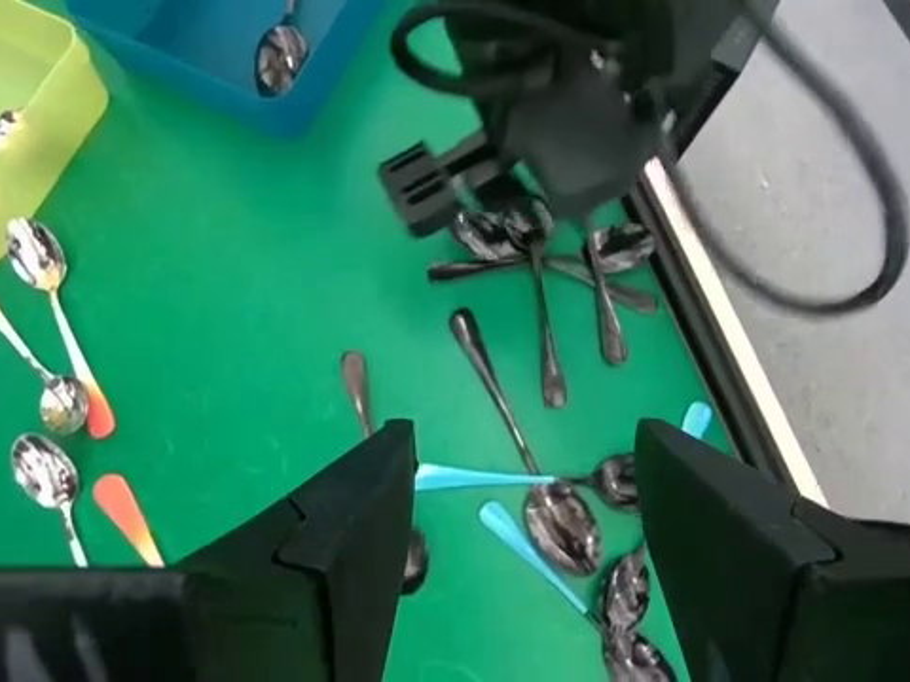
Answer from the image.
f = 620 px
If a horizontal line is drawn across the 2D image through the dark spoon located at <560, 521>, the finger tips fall above it.
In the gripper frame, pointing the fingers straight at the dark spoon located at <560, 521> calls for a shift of 6.0 cm right and 20.9 cm down.
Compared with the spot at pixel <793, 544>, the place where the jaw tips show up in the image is higher.
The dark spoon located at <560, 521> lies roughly 33.8 cm from the fingertips.
